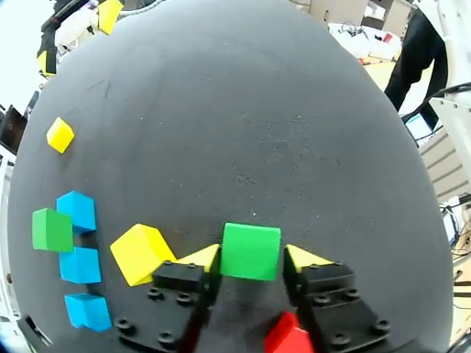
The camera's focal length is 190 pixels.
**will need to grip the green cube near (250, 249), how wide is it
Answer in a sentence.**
Side to side, the width of the green cube near (250, 249) is about 3.2 cm.

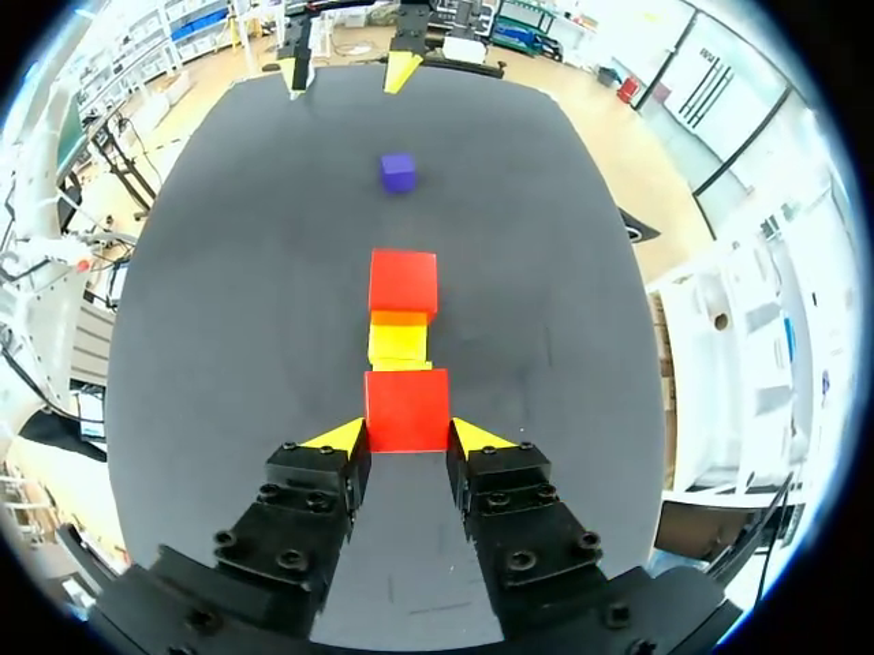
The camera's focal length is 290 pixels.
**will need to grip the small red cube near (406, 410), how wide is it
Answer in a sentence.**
Side to side, the width of the small red cube near (406, 410) is about 3.2 cm.

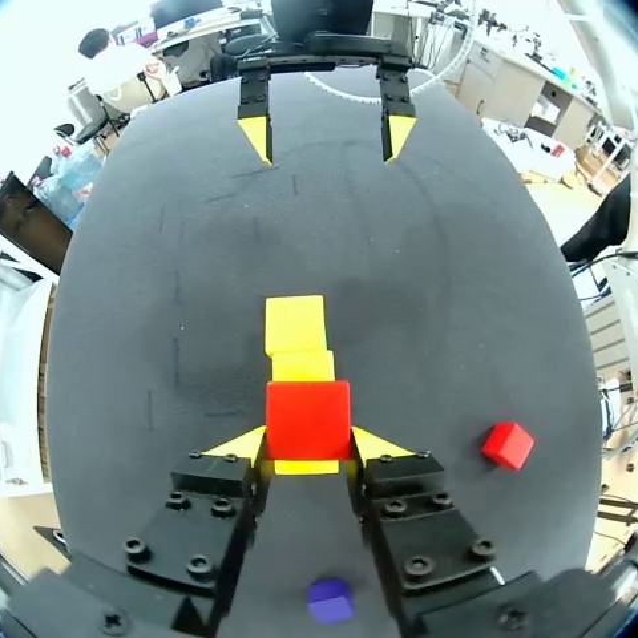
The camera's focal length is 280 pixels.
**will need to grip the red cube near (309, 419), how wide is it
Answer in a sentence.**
Side to side, the width of the red cube near (309, 419) is about 3.3 cm.

